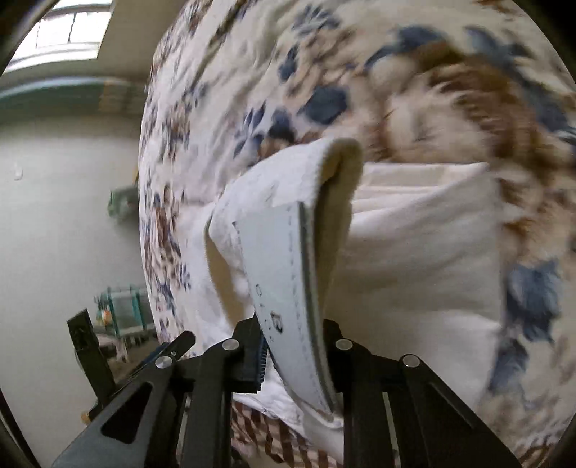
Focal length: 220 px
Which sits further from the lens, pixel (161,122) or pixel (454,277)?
Pixel (161,122).
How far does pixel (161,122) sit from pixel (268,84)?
56.1 cm.
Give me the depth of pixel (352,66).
16.6 cm.
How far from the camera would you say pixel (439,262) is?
12.9 cm.
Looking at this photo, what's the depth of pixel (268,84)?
24.9 cm.
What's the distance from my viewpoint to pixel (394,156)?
15.4 cm.
